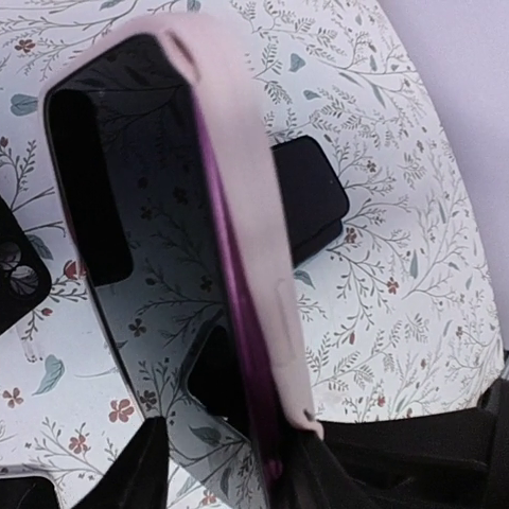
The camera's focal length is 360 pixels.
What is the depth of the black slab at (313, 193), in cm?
29.6
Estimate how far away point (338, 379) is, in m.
0.289
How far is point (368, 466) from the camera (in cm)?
9.1
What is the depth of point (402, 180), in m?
0.378
